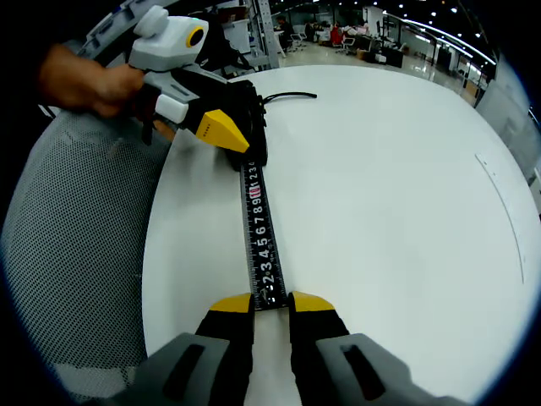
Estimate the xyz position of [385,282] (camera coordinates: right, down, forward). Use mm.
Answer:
(93, 61, 119)

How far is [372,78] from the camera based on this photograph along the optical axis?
337mm

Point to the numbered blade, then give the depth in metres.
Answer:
(259, 228), 0.142 metres

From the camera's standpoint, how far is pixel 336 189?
17.0cm

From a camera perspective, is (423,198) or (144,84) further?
(423,198)

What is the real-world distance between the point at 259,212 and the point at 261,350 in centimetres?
11.5

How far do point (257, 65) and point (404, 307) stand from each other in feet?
3.536

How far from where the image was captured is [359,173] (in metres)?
0.177

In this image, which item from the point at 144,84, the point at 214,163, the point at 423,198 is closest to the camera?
the point at 144,84

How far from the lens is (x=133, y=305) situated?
137mm

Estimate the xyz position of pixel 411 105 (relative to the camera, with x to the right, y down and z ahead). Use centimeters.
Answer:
(30.4, -22.9, 25.6)

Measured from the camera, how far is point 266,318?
11.9 cm

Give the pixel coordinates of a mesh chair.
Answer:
(76, 228)

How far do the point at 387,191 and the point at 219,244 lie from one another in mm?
177

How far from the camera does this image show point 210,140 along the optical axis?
0.145m

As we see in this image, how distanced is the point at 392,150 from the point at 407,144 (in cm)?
4.1

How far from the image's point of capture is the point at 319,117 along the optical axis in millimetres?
239

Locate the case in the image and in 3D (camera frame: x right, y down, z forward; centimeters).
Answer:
[250, 126], at (-2.2, -7.8, 15.5)

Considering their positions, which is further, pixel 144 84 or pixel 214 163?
pixel 214 163

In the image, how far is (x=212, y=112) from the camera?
0.439ft
